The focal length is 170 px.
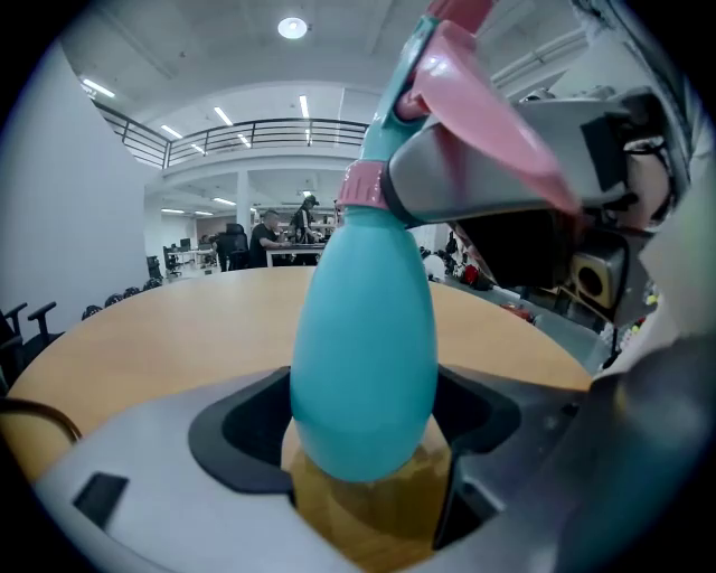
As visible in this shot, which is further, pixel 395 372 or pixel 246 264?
pixel 246 264

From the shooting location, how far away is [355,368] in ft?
0.214

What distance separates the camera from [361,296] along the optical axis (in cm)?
6.8

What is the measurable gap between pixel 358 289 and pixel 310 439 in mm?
89

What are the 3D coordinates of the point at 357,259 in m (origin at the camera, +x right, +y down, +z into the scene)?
(-0.001, -0.011, 0.071)

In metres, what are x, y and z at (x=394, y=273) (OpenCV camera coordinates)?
(0.015, -0.005, 0.070)

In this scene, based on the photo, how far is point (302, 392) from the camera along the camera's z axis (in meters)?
0.073

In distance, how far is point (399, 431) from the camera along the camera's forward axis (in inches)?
2.57

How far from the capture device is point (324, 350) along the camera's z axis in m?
0.068

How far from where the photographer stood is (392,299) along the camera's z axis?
6.9cm

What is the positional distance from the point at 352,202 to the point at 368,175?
0.016 metres

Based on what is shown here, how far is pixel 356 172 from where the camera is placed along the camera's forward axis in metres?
0.075

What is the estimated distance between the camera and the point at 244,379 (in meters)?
0.066

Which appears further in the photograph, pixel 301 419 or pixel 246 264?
pixel 246 264

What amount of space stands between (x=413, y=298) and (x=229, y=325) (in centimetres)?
28.1

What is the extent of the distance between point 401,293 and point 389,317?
0.44 inches

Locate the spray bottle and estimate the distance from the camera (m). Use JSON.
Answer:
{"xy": [365, 346], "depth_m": 0.066}
